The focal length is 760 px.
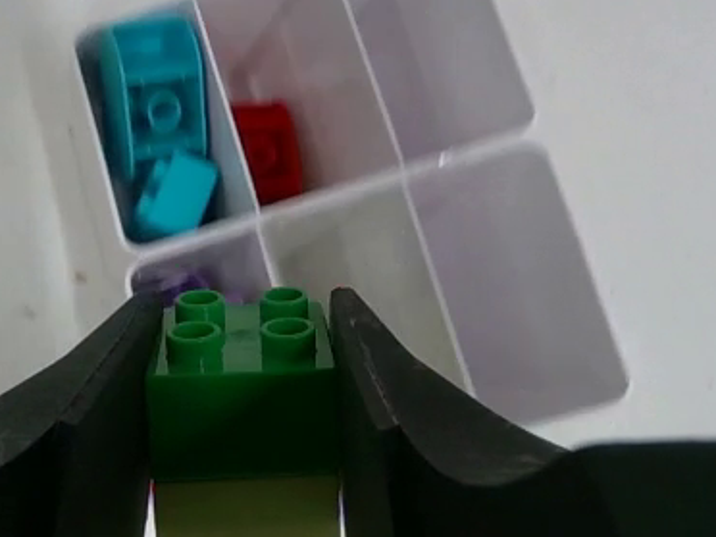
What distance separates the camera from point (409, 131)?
349mm

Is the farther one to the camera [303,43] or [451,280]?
[451,280]

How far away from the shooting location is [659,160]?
47.8 centimetres

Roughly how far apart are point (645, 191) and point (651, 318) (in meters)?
0.076

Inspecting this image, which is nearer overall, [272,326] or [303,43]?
[272,326]

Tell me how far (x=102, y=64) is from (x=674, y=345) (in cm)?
34.5

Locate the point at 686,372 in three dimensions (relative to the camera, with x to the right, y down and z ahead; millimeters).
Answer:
(182, 57, 450)

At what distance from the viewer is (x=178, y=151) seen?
0.957 ft

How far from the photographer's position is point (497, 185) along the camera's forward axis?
298mm

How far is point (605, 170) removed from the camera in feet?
1.512

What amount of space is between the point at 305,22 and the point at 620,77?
25.1 centimetres

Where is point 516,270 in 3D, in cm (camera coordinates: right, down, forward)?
(6.0, 0.0, 30.1)

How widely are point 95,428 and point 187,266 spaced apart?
0.207 metres

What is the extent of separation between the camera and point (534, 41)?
1.518 feet

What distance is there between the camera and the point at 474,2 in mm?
289

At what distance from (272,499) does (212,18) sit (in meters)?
0.231

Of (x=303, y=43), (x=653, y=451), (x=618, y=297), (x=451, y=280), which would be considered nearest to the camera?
(x=653, y=451)

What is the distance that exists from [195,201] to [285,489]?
17.9cm

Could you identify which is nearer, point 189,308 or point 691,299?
point 189,308

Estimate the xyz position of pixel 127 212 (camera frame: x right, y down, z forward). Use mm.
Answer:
(-92, -22, 294)

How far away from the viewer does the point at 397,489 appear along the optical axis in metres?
0.071

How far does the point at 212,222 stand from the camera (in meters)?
0.308

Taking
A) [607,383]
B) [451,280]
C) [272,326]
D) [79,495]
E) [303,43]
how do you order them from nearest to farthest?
[79,495] < [272,326] < [607,383] < [303,43] < [451,280]
